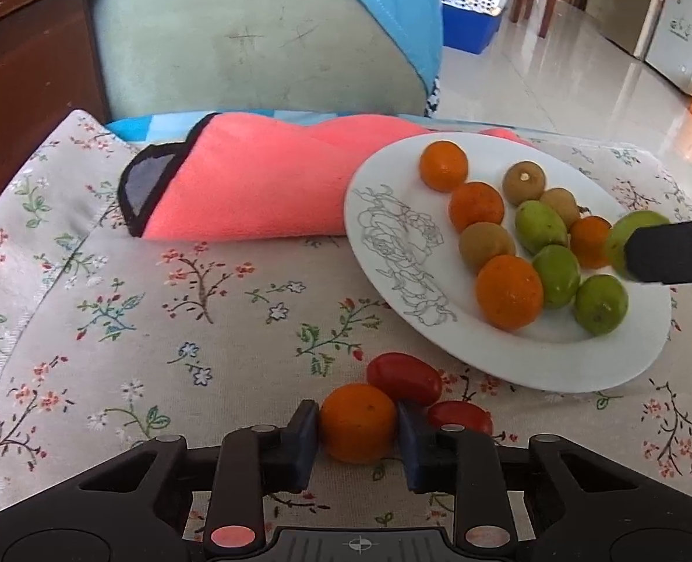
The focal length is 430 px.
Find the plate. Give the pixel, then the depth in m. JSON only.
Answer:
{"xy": [553, 363], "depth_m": 0.179}

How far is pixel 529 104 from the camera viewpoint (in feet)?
4.061

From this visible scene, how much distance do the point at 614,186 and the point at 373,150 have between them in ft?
0.721

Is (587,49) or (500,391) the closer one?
(500,391)

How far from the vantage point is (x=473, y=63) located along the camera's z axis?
1.454 m

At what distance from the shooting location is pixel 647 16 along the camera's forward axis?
1904mm

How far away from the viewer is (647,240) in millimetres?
119

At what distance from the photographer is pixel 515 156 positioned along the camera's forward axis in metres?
0.291

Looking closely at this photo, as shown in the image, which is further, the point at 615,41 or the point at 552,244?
the point at 615,41

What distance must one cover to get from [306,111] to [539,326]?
11.29 inches

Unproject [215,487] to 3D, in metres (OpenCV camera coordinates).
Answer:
(-0.025, 0.039, 0.074)

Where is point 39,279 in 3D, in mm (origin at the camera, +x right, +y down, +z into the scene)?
(-180, -4, 210)

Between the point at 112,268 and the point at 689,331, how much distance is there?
35.6 cm

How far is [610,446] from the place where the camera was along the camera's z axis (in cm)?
16.1

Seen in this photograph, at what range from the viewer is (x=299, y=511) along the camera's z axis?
144 mm

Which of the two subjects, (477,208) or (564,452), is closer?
(564,452)

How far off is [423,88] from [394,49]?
5.5 centimetres

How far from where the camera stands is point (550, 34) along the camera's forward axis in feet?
6.960
